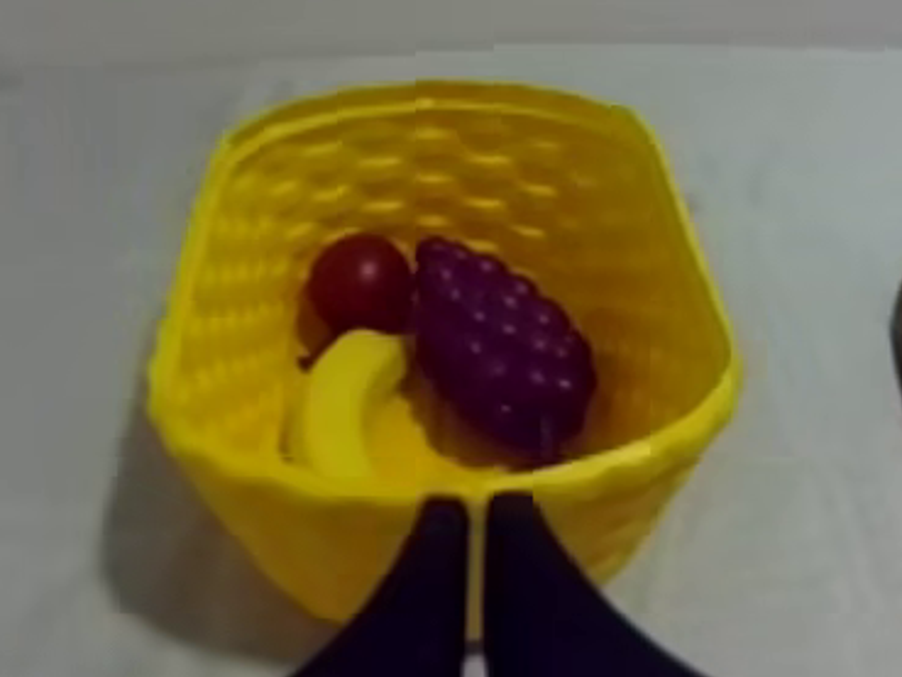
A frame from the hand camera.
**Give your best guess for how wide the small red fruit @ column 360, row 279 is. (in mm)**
Around 49 mm.

